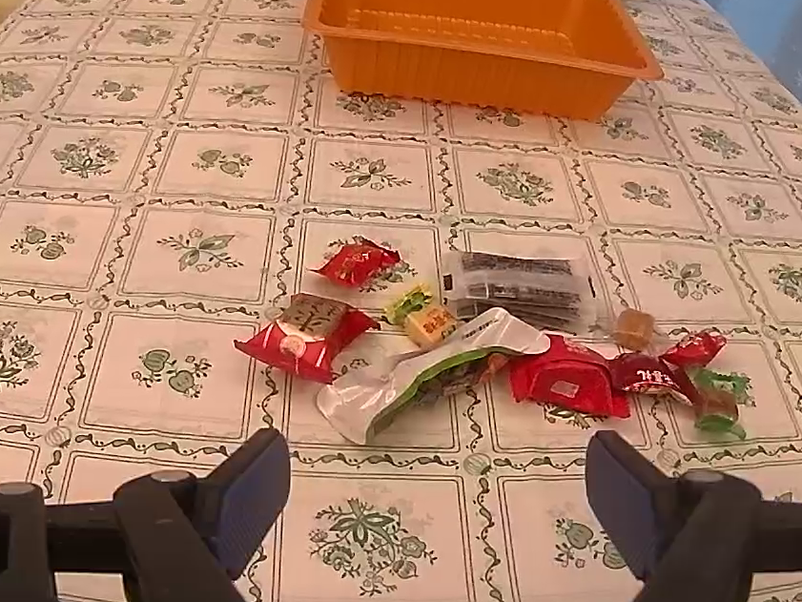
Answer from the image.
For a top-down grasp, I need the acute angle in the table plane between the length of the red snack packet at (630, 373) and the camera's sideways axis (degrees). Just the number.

6

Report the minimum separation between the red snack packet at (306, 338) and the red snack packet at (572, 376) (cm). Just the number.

8

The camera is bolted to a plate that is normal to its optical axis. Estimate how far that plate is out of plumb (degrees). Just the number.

47

